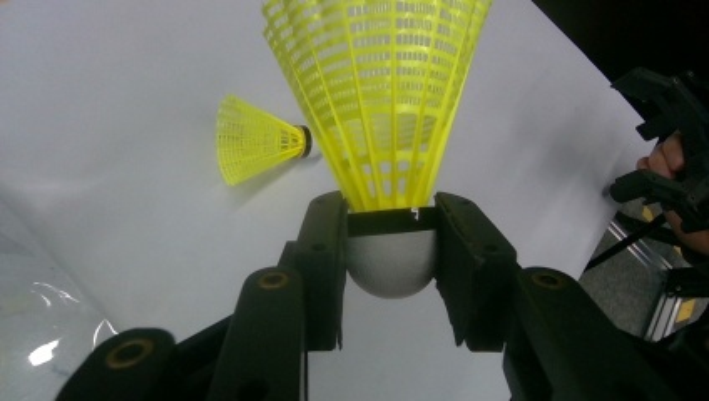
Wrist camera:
- farther object (the spot at pixel [291, 218] | the skirt at [380, 107]): spot at pixel [291, 218]
- depth at the spot at pixel [400, 348] (cm): 28.5
- the spot at pixel [92, 109] distance from viewpoint (cm): 26.6
- the spot at pixel [345, 328] depth from viewpoint (cm): 27.7
